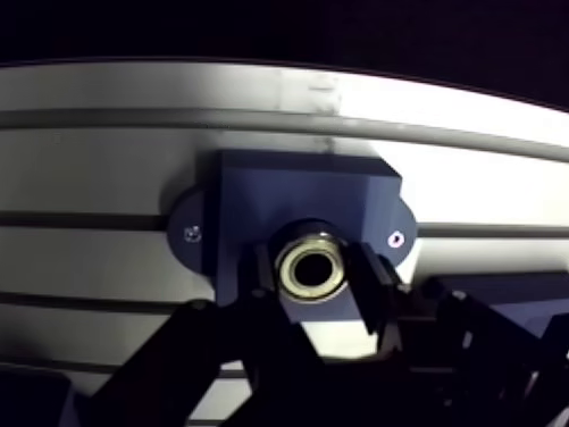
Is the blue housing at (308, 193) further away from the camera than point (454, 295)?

yes

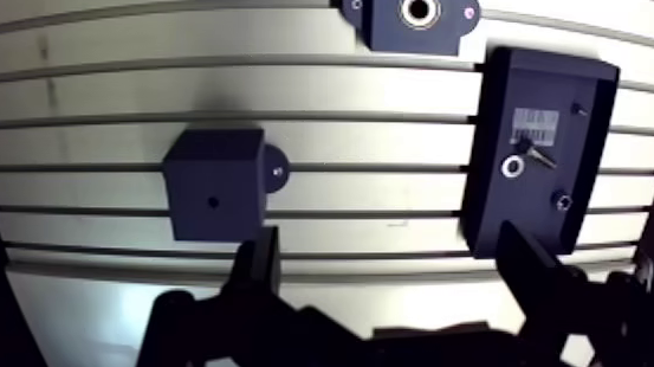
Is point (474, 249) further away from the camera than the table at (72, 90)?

yes

